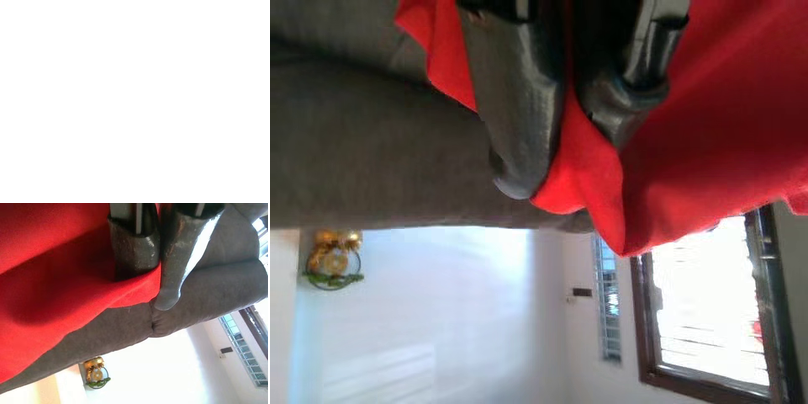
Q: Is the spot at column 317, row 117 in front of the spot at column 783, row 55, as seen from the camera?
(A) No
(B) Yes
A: A
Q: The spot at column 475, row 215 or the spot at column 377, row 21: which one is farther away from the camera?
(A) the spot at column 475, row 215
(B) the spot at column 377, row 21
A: A
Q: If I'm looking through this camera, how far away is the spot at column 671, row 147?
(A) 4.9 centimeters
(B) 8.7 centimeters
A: B
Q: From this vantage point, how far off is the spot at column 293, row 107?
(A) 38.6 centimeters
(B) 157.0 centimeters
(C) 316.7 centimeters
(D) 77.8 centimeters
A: A
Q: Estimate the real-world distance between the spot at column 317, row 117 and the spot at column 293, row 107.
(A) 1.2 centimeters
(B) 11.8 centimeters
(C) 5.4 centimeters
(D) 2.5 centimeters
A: D
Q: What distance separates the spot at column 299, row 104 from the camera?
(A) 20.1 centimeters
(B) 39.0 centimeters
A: B
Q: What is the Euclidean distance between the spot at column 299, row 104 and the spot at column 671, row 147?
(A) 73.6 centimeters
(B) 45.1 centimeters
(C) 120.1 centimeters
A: B
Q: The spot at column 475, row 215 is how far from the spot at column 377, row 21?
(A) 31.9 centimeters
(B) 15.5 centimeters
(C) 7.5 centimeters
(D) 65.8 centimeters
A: A
